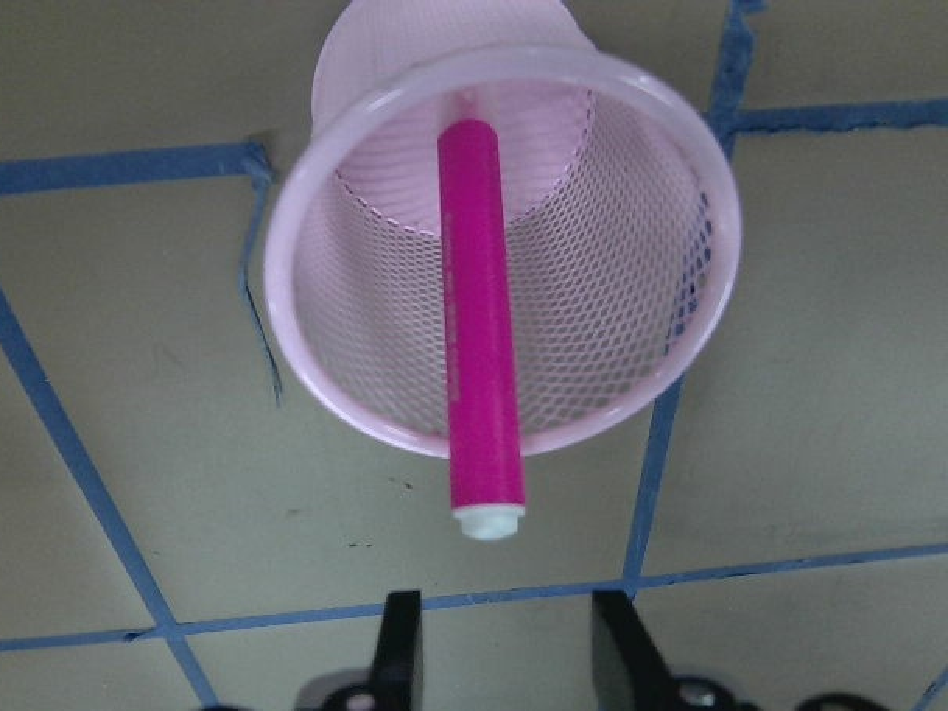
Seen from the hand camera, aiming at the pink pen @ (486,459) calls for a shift up.
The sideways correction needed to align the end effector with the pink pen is 0.5 centimeters left.
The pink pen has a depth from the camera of 14.8 centimeters.
